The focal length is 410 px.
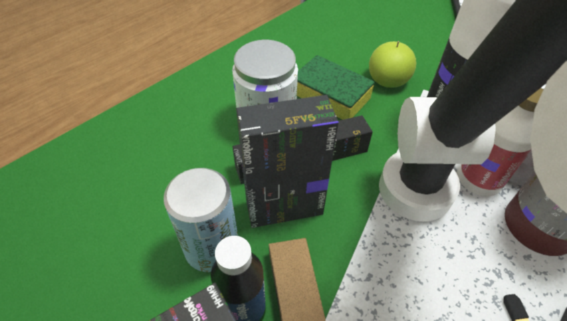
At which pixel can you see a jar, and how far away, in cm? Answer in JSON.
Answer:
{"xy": [264, 73], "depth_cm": 51.6}

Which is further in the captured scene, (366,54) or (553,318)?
(366,54)

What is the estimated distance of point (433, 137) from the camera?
427 mm

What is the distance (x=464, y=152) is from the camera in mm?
435

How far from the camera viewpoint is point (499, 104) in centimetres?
33.2

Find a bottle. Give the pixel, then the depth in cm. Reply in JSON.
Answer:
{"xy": [239, 279], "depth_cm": 35.2}

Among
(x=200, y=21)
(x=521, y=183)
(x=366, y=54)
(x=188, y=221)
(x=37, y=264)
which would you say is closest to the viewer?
(x=188, y=221)

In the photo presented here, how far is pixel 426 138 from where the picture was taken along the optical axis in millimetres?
427

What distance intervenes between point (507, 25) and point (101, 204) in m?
0.494

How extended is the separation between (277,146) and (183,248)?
6.22 inches

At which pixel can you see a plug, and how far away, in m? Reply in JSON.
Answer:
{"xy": [515, 307], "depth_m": 0.448}

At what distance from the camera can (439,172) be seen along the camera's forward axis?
476mm

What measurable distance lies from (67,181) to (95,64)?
179.6cm

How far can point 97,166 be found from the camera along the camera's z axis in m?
0.577

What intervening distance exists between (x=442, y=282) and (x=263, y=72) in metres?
0.332

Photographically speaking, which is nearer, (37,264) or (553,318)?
(553,318)

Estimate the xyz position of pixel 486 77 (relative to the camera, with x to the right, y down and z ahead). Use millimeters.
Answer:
(157, -64, 316)

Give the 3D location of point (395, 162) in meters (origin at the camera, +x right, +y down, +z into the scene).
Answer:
(0.149, 0.002, 0.543)

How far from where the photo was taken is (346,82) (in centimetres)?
64.1

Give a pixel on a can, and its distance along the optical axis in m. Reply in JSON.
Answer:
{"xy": [200, 214], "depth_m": 0.389}

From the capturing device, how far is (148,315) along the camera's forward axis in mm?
449
